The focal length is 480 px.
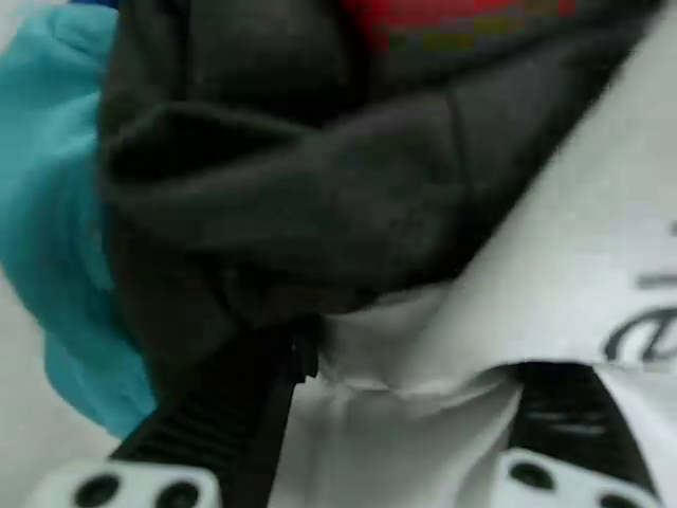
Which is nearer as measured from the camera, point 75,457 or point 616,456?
point 616,456

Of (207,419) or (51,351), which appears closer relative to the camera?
(207,419)

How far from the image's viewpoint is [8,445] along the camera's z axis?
0.166 metres

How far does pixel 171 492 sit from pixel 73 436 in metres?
0.116

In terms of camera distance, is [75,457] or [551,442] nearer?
[551,442]

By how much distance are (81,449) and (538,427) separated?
153 millimetres

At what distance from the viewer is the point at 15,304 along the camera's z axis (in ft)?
0.491

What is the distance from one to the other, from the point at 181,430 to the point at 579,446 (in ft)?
0.230

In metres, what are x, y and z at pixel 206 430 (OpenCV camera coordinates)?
(-0.024, 0.032, 0.088)

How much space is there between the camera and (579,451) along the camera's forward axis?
82 mm

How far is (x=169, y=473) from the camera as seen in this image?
7.4cm

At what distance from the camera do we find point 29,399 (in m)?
0.161

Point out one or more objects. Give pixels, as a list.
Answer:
- white shirt (423, 350)
- red shirt (423, 7)
- teal shirt (53, 232)
- black shirt (297, 189)

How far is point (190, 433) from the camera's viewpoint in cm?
8.7

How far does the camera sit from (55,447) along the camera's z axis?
0.547ft

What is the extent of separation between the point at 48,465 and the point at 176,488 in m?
0.129

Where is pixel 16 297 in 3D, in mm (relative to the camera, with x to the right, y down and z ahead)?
(-100, 14, 149)

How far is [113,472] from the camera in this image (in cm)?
7.4
